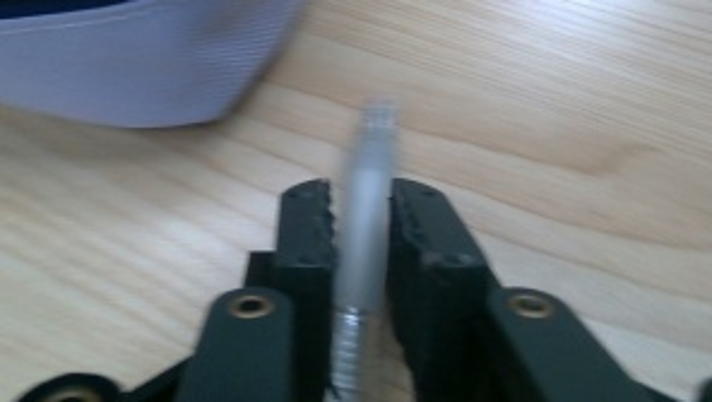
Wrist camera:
* **the spot at pixel (292, 345) z distance from camera:** 6cm
* **farther from lens, the spot at pixel (354, 371) or the spot at pixel (633, 309):** the spot at pixel (633, 309)
* **depth to the silvery pen near (362, 229):** 10cm
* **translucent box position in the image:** not in the image
